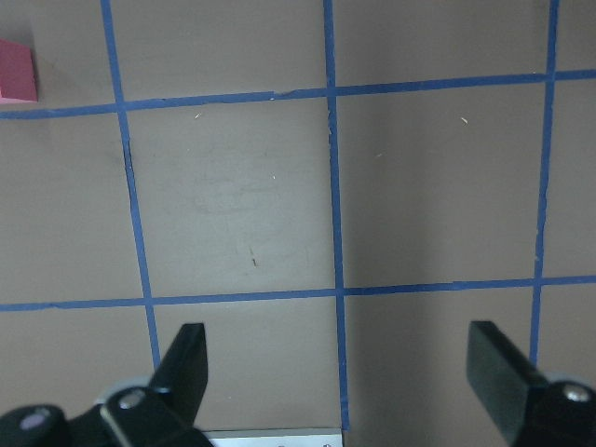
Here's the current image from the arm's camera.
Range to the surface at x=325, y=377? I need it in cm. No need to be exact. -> around 57 cm
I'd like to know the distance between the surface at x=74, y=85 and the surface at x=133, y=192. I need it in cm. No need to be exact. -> around 13 cm
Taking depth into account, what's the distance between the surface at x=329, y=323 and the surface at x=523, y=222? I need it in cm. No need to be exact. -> around 26 cm
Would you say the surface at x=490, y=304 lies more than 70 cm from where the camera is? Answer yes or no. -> no
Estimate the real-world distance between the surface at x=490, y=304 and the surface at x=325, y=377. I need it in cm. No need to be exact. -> around 23 cm
